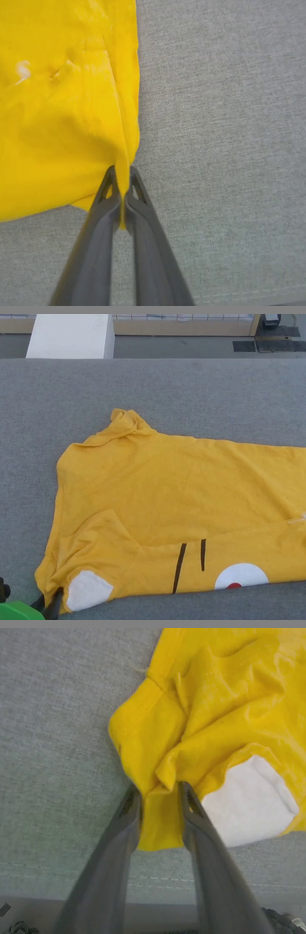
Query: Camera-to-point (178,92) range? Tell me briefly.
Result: 13.9 centimetres, roughly.
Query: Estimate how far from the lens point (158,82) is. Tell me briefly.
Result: Point (158,82) sits about 14.0 centimetres away.
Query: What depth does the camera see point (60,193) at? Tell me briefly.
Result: About 12.3 centimetres from the camera.
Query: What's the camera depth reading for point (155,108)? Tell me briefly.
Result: Roughly 13.7 centimetres from the viewpoint.
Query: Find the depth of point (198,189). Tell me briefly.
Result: 13.0 centimetres, roughly.
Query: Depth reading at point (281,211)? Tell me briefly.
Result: About 13.0 centimetres from the camera.
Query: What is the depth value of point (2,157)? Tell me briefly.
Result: 12.5 centimetres.
